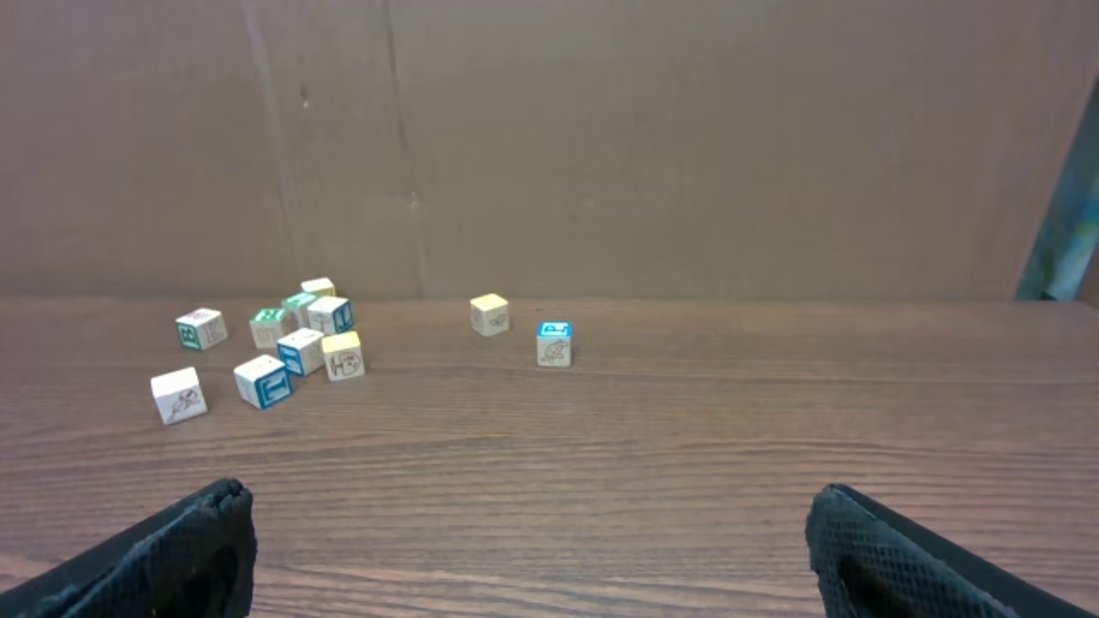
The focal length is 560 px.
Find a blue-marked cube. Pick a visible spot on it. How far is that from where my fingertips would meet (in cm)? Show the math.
Where the fingertips would meet: at (543, 510), depth ≈ 9.5 cm
Blue-marked cube: at (299, 345), depth ≈ 48.1 cm
Ahead = object depth − fingertip depth = 48.1 − 9.5 = 38.6 cm
Right of the fingertips ≈ -21.2 cm
Down from the fingertips ≈ 0.0 cm
Distance = √(ahead² + right² + down²) = √(38.6² + (-21.2)² + 0.0²) = 44.0 cm
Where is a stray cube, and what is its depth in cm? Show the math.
Position in the image: (261, 376)
Opposite edges: (253, 359), (274, 404)
Size in pixels = √((274 − 253)² + (404 − 359)²) = 50 px
Physical size ≈ 4.1 cm
Distance from the camera = focal length × physical size / size in pixels = 560 × 4.1 / 50 = 45.9 cm
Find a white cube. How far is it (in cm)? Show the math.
Position in the image: (177, 393)
Opposite edges: (171, 373), (185, 418)
Size in pixels = √((185 − 171)² + (418 − 373)²) = 47 px
Physical size ≈ 3.7 cm
Distance from the camera = focal length × physical size / size in pixels = 560 × 3.7 / 47 = 44.1 cm
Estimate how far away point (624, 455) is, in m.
0.386
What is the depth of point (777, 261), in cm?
61.5
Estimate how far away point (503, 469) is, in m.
0.375
